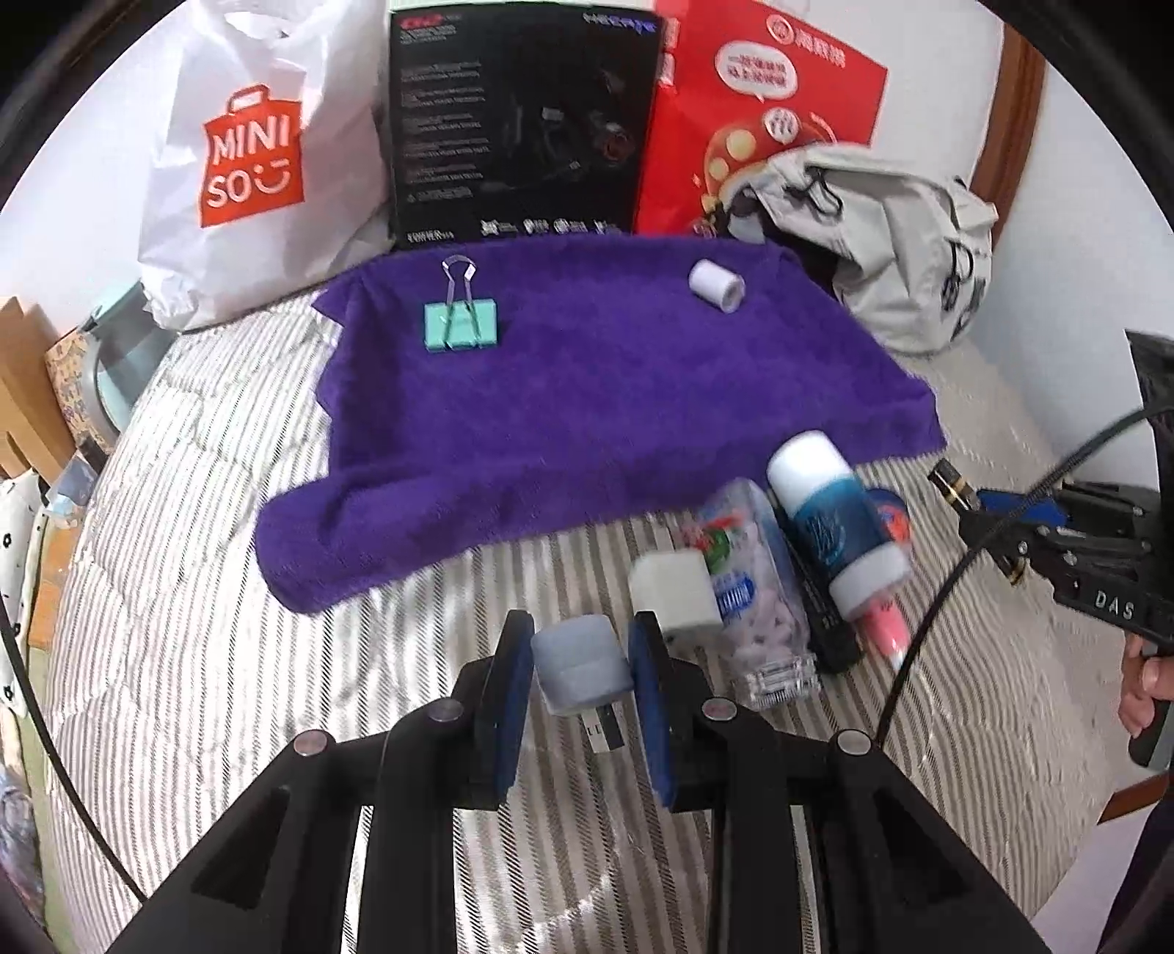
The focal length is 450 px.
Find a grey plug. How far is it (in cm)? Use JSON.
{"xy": [582, 665], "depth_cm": 9.9}
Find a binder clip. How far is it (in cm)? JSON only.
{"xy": [461, 325], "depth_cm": 23.9}
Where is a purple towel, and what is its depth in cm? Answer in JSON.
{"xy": [588, 397], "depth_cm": 22.8}
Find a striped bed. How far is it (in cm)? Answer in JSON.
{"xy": [221, 588], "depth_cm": 15.4}
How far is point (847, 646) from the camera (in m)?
0.153
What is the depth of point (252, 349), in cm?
25.1
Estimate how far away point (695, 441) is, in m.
0.171
